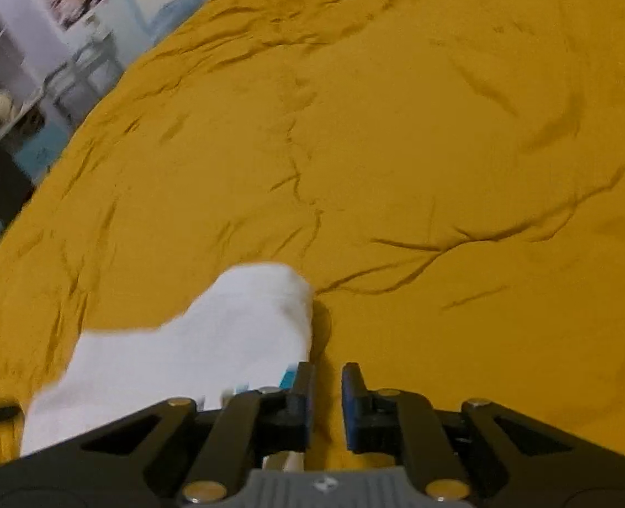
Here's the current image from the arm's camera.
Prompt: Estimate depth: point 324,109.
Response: 0.490 m or so.

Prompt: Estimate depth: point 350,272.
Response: 0.290 m or so.

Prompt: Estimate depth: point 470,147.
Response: 0.323 m or so.

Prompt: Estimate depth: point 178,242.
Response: 0.430 m or so.

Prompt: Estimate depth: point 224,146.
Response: 0.555 m or so.

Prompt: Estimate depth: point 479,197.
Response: 0.283 m or so.

